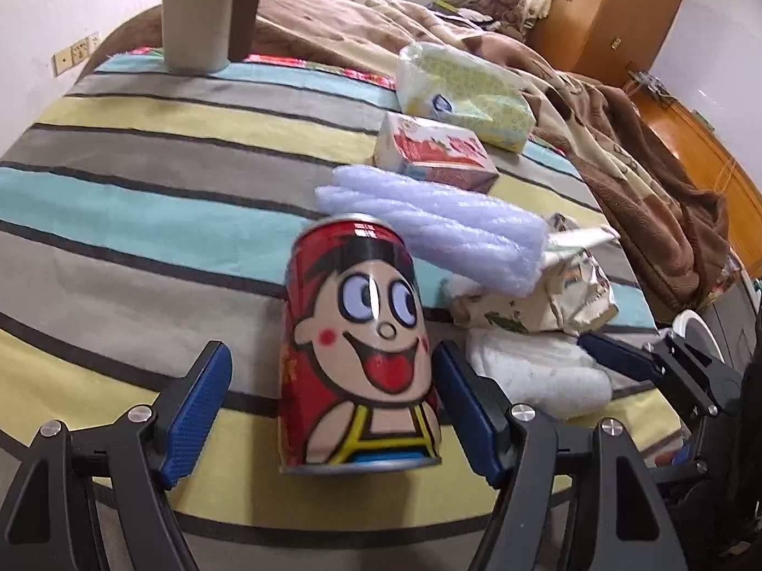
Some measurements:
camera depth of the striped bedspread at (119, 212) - 0.15m
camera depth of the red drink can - 0.09m
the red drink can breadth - 0.05m
